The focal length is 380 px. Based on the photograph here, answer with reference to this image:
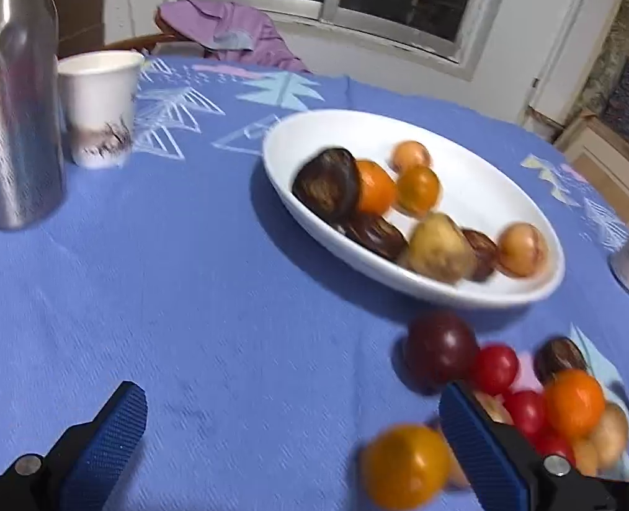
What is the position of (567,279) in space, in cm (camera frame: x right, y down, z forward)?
(24.8, 1.9, 31.4)

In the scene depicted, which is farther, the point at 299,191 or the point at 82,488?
the point at 299,191

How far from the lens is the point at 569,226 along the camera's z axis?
407 mm

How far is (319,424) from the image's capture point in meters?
0.161

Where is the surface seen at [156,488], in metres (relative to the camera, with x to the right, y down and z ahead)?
(-0.061, 0.091, 0.120)

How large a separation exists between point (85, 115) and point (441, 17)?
1.481 m

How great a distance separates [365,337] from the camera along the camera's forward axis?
0.670 ft

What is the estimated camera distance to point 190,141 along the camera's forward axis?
0.319 meters

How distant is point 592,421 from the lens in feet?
0.506

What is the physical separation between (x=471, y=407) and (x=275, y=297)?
13.5cm

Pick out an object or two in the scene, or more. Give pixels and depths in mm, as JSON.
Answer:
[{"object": "dark plum", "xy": [440, 348], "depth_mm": 174}, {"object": "small orange fruit", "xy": [403, 466], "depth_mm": 123}, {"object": "white plate", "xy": [474, 184], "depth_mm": 360}, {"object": "steel bottle", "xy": [9, 103], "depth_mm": 149}, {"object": "paper cup", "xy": [102, 106], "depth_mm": 230}]

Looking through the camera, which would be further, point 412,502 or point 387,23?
point 387,23

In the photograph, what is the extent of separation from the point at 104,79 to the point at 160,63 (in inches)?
11.54

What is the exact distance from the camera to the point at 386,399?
0.179 meters

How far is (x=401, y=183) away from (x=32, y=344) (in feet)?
0.873

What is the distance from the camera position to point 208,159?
0.990ft

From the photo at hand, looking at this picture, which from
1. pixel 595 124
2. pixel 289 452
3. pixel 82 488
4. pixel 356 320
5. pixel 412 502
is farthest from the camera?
pixel 595 124

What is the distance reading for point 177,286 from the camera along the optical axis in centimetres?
19.8
